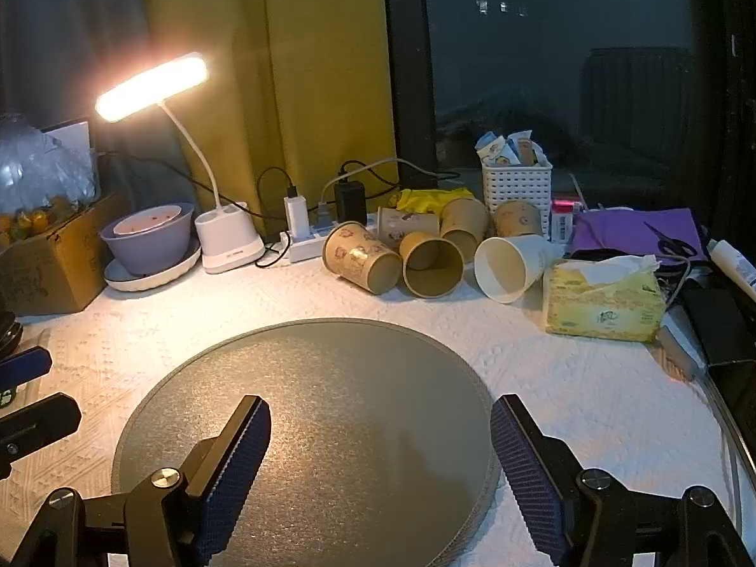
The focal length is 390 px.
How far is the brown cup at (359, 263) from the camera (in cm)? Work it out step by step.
Real size ≈ 5.9 cm
Edge pixels: (350, 280), (374, 237)
Size in pixels = √((374 − 350)² + (280 − 237)²) = 49 px
Depth = focal length × real size ÷ size in pixels = 390 × 5.9 ÷ 49 = 47.0 cm
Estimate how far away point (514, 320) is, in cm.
38.8
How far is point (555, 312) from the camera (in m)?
0.342
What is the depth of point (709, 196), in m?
0.747
